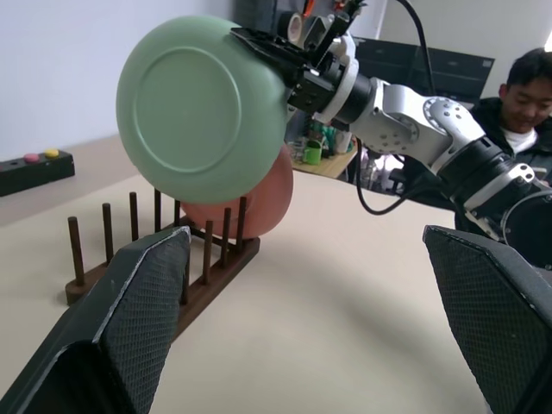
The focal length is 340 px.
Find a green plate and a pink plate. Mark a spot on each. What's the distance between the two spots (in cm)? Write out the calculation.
Green plate: pixel (202, 103), depth ≈ 29.6 cm
Pink plate: pixel (269, 200), depth ≈ 41.1 cm
Difference across the image ≈ 9.9 cm
Depth difference = 41.1 - 29.6 = 11.5 cm
Total distance = √(difference across the image² + depth difference²) = √(9.9² + 11.5²) = 15.2 cm
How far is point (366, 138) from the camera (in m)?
0.342
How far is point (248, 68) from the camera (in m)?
0.286
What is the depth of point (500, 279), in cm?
6.8
